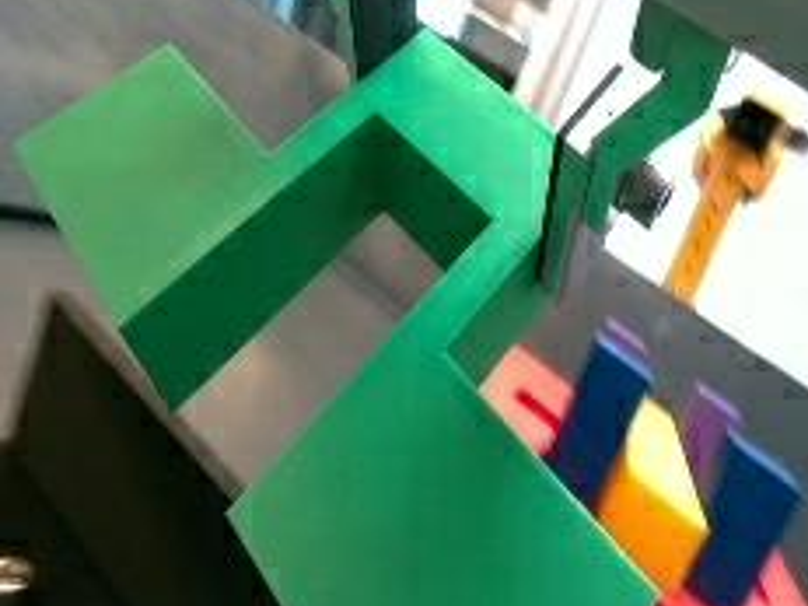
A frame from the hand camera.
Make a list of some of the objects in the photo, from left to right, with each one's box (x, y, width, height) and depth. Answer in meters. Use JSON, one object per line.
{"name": "blue block", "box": [546, 333, 108, 175], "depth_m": 0.261}
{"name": "yellow block", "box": [595, 399, 115, 193], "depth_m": 0.238}
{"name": "purple block", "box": [602, 315, 45, 49], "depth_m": 0.389}
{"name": "purple block", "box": [679, 382, 63, 105], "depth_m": 0.368}

